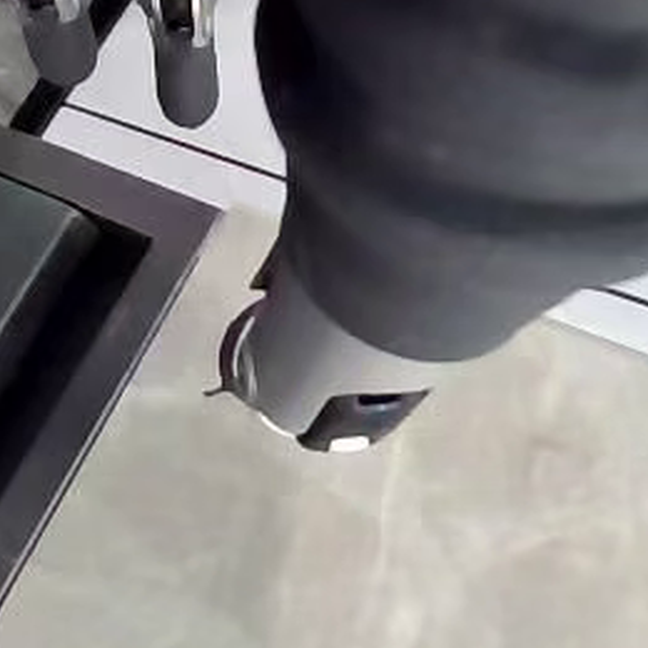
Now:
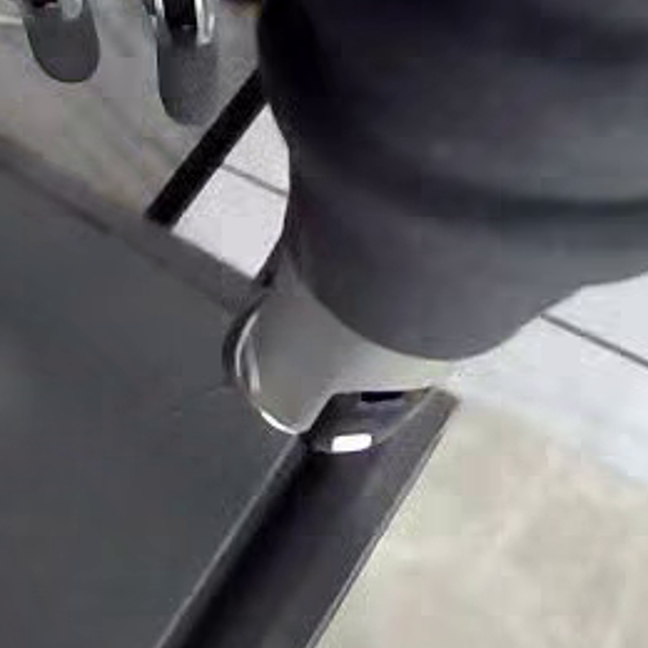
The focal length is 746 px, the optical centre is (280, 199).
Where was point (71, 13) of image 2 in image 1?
on the gripper
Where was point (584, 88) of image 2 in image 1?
on the gripper
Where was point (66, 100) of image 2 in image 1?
out of view
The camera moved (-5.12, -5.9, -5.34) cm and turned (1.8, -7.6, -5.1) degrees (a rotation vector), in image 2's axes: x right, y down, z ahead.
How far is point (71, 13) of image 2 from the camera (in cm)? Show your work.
Same point in image 1: it moves with the camera, so can't triangulate
Depth by eye ≈ 16.9 cm
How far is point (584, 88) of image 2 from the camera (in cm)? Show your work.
Same point in image 1: it moves with the camera, so can't triangulate
Depth by eye ≈ 6.2 cm
